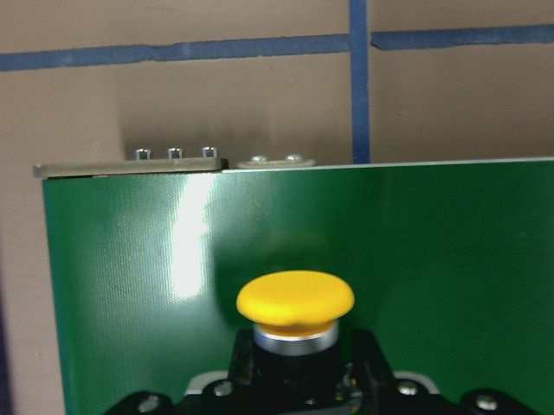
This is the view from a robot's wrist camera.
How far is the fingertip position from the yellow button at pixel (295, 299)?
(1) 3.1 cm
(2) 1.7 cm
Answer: 1
